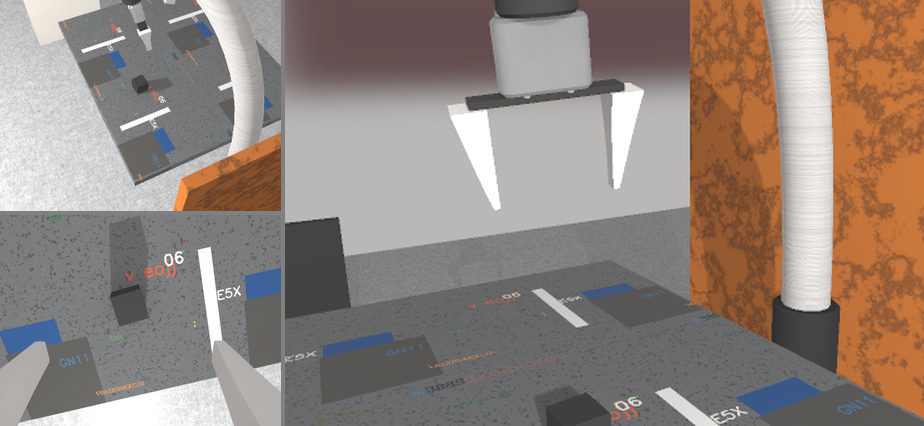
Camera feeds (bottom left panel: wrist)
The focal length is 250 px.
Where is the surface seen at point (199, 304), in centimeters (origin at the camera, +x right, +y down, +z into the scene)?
(9.1, -2.5, 38.0)

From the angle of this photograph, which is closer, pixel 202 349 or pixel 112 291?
pixel 112 291

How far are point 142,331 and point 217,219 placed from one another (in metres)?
0.196

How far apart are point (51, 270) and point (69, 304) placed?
5.4 cm

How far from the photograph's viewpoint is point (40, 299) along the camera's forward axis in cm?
36.1

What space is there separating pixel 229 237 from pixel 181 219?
0.246ft

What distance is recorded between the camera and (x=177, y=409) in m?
1.493

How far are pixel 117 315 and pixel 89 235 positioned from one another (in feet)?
0.387

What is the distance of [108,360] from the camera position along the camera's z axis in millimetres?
395

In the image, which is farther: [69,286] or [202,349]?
[202,349]

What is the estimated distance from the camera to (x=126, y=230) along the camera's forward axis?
1.124 ft

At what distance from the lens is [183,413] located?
1505 millimetres

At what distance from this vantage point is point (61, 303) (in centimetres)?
36.4

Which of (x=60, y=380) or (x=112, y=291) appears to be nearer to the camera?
(x=112, y=291)

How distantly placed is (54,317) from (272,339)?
1.149 ft

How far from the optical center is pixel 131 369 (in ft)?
1.320

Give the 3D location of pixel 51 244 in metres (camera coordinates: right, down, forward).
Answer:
(-0.123, -0.105, 0.340)

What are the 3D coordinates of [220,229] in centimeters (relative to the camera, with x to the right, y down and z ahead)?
(11.4, -12.9, 35.1)

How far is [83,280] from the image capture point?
35.7 centimetres

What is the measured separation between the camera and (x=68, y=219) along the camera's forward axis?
333 millimetres

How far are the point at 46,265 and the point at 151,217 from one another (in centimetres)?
16.1
